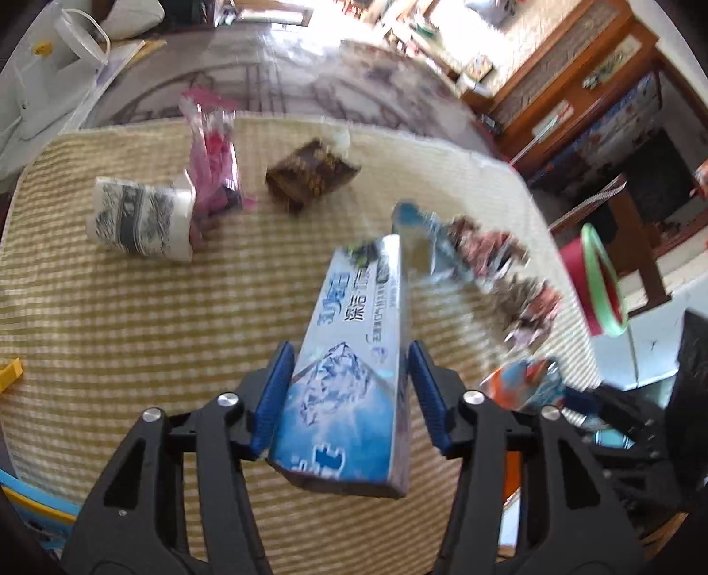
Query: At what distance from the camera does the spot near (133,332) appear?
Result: ~0.133 meters
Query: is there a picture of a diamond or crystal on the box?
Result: Yes, there's a clear, faceted gem printed on its front.
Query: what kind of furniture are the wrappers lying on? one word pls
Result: Table
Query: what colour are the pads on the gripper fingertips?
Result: The fingertip pads are blue.
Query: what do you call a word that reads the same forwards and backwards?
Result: A palindrome
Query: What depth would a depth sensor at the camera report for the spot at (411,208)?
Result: ~0.203 meters
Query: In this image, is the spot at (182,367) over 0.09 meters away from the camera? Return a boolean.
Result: True
